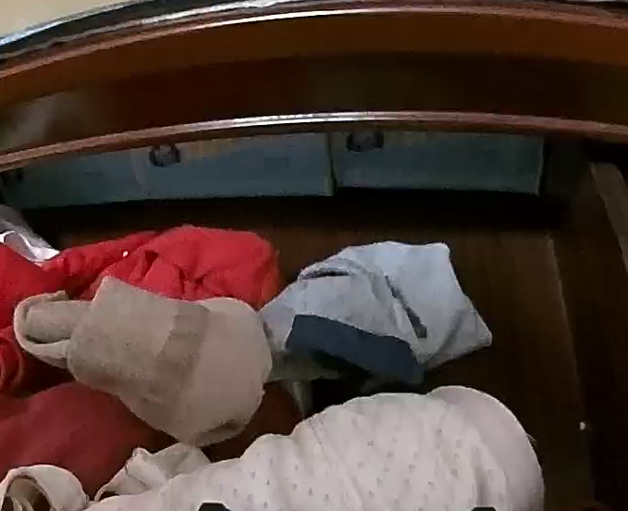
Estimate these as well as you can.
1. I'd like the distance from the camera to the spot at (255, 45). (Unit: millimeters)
180 mm
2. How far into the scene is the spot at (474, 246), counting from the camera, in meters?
0.287 m
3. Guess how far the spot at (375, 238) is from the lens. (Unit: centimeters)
30.4 cm
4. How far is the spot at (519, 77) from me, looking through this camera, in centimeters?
17.3 cm
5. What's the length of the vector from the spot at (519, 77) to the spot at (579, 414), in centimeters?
12.7 cm
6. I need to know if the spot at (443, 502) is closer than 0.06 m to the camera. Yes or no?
no
